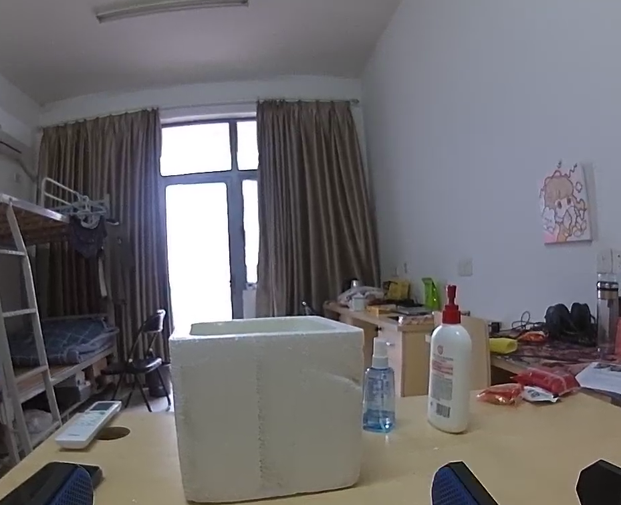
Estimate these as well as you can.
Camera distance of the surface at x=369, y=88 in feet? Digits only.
12.5
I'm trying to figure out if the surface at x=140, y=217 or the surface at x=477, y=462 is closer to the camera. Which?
surface at x=477, y=462
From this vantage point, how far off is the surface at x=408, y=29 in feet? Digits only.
9.2
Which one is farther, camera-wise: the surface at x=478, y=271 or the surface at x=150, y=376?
surface at x=150, y=376
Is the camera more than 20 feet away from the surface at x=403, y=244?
no
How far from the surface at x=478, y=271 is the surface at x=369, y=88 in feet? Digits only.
7.9
